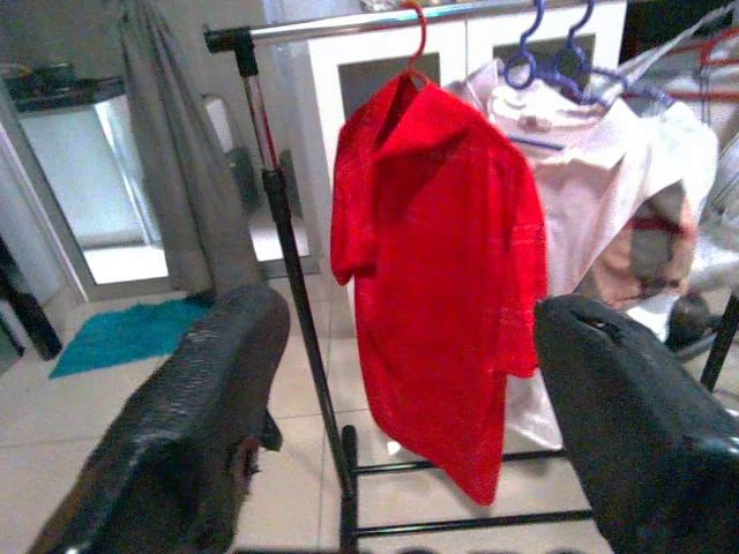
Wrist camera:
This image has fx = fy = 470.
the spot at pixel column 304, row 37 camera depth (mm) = 528
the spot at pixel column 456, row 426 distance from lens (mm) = 745
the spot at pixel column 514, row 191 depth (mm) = 490
